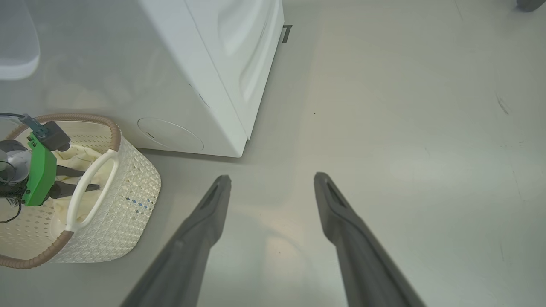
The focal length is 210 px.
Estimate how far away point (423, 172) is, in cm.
34.0
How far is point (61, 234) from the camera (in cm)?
22.9
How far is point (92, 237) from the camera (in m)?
0.269
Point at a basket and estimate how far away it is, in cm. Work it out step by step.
Position in the image: (95, 240)
Endpoints: (61, 262), (110, 120)
Size in pixels = sqrt((110 - 61)**2 + (262 - 120)**2) = 150 px
Physical size ~ 19.9 cm
Depth = focal length * physical size / size in pixels = 210 * 19.9 / 150 = 27.9 cm
